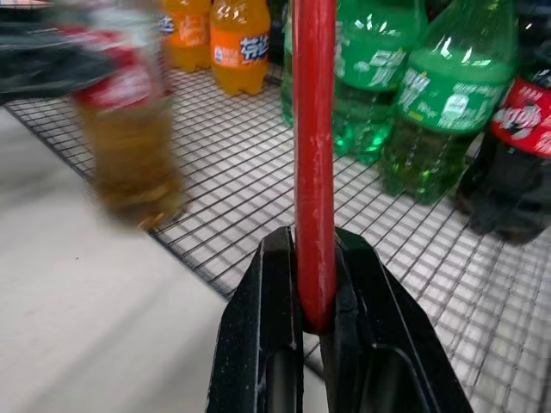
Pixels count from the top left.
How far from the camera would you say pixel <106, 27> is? about 14.4 centimeters
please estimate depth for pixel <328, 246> about 6.4 centimeters
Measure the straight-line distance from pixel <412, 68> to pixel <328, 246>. about 19.8 centimeters
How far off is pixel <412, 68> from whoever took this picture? about 21.7 centimeters
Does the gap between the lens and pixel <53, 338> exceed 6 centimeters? yes
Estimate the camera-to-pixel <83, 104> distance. about 15.4 centimeters
